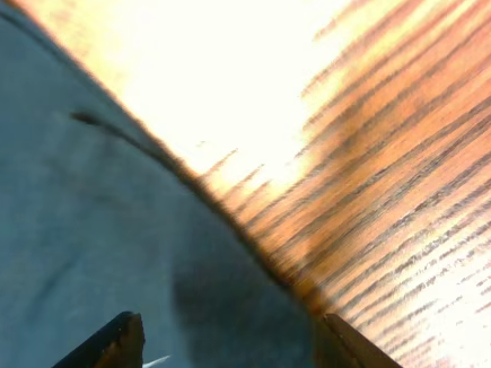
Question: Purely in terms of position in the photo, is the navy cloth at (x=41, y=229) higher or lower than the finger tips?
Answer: The navy cloth at (x=41, y=229) is higher in the photo.

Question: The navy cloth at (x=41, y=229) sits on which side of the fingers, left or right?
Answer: Left, I think.

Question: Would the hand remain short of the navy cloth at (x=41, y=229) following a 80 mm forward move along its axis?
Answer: Nope

